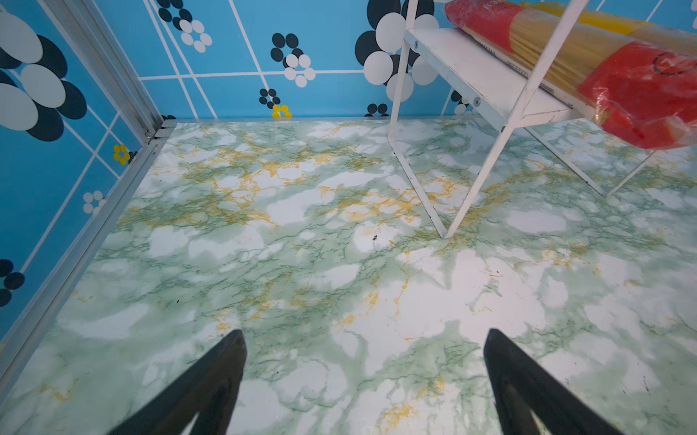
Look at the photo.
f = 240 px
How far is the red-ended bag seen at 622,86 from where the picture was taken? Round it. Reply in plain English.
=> The depth is 7 inches.
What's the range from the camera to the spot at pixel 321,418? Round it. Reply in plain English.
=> 8 inches, roughly.
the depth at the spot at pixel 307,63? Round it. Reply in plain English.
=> It's 17 inches away.
